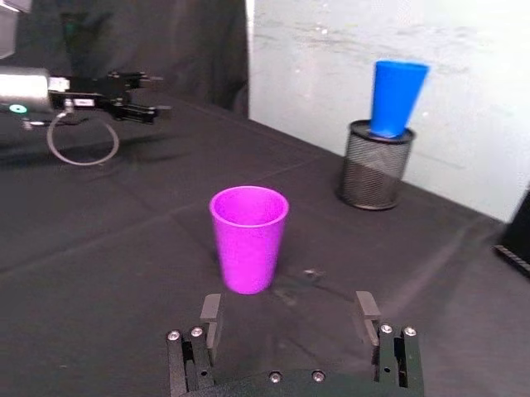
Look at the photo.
The width across the purple cup works out to 53 mm.
Looking through the camera, the purple cup is about 311 mm away.
A ruler laid along the purple cup would read about 97 mm.
